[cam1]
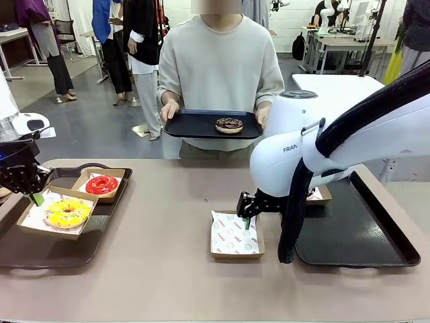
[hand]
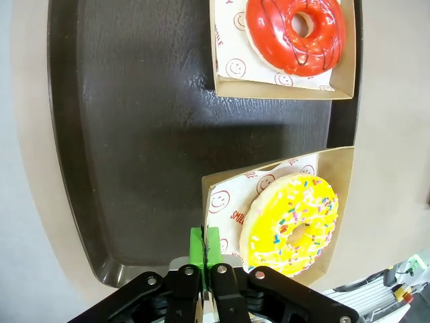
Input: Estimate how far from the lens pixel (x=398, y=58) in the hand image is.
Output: Looks like 22.6 cm.
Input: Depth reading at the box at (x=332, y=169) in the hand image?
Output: Approximately 18.9 cm.
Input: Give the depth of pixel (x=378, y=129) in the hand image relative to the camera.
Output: It's about 25.9 cm away.
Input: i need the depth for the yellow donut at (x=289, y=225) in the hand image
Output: Close to 16.3 cm.
